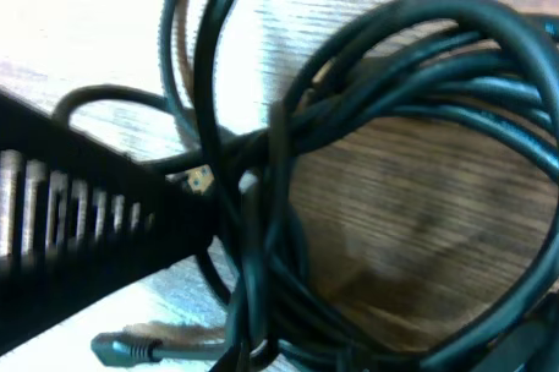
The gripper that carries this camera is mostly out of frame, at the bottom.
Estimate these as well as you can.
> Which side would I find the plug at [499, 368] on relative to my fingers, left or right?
Right.
